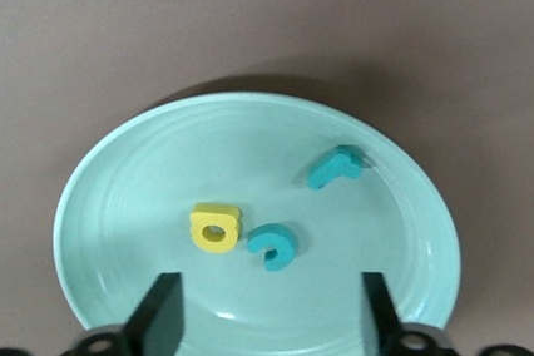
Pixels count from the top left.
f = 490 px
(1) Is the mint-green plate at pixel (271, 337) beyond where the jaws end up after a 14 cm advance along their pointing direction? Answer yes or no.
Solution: No
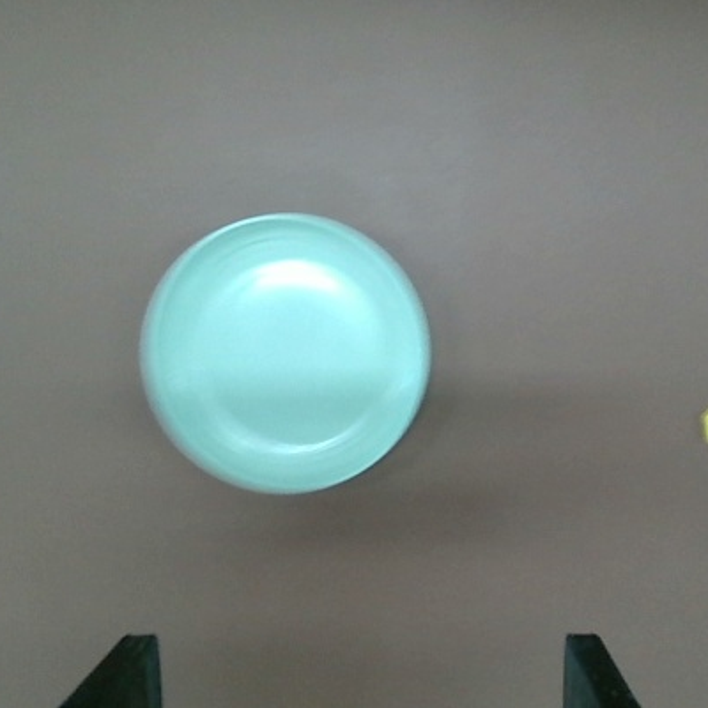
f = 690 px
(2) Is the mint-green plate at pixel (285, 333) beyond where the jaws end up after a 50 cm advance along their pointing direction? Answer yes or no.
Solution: No
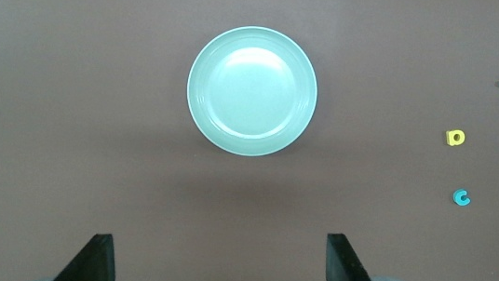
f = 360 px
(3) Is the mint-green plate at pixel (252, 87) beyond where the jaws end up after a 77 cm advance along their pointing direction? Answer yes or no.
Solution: No
